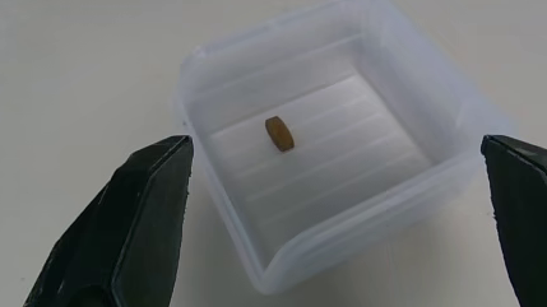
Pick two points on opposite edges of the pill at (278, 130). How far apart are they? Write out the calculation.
Actual size ≈ 1.7 cm
Edge pixels: (270, 117), (289, 150)
Apparent size = √((289 − 270)² + (150 − 117)²) = 38 px
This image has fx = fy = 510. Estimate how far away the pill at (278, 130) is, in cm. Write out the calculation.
Depth = focal length × actual size ÷ apparent size = 510 × 1.7 ÷ 38 = 22.8 cm
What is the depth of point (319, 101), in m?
0.232
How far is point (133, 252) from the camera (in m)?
0.086
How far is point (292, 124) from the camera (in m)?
0.225
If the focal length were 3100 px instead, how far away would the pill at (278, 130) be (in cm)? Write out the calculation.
Depth = focal length × actual size ÷ apparent size = 3100 × 1.7 ÷ 38 = 138.7 cm
